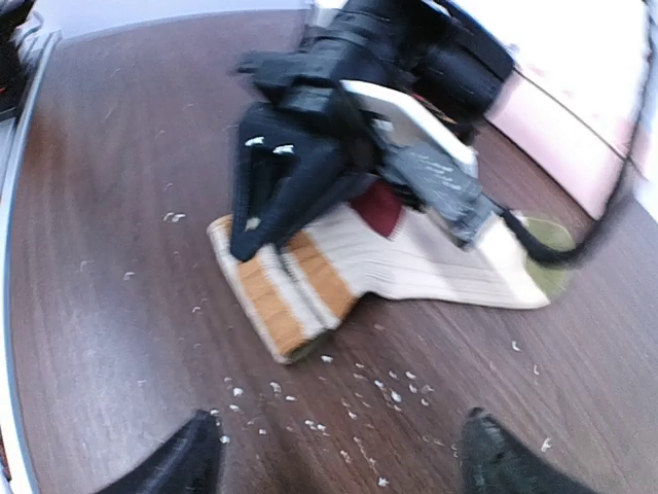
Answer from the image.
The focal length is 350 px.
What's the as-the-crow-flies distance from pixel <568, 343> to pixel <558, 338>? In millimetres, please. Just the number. 10
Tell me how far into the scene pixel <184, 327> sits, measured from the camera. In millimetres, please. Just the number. 167
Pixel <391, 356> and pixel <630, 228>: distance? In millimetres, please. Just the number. 384
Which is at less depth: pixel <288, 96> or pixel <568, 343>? pixel <288, 96>
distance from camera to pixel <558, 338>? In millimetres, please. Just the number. 206
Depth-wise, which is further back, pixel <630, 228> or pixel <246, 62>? pixel <630, 228>
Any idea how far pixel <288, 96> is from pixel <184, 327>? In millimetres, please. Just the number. 128
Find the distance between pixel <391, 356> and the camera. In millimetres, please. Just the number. 180
